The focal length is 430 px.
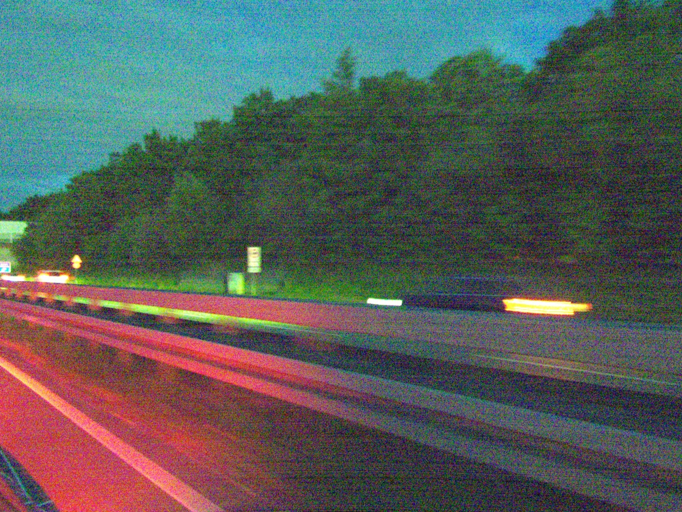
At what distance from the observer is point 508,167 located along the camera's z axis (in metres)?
19.9

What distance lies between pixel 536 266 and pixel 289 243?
16.1 metres

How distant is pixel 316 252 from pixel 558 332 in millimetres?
20875

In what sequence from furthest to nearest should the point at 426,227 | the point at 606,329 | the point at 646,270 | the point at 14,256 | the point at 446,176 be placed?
the point at 14,256, the point at 426,227, the point at 446,176, the point at 646,270, the point at 606,329

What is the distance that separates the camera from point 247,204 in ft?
134

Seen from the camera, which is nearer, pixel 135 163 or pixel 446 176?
pixel 446 176

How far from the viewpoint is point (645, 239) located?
16.3 meters

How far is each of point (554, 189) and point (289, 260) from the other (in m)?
17.0

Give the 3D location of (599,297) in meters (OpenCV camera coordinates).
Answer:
(4.79, 0.75, 7.81)

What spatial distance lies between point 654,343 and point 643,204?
8.58m

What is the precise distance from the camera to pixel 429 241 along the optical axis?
22071 mm

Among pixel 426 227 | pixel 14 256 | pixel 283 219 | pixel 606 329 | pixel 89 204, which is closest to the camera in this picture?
pixel 606 329

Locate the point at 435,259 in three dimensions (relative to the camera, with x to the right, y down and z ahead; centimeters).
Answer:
(513, 18, 2286)

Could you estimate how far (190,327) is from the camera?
11.3m

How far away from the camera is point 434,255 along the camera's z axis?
2354cm

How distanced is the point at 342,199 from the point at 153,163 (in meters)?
43.7

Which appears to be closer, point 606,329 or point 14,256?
point 606,329

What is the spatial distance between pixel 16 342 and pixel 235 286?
22551 millimetres

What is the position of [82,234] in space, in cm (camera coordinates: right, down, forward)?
(-3441, -274, 5707)

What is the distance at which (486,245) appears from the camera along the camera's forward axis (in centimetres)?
2102

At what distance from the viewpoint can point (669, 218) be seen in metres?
15.5

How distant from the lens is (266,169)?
117 ft
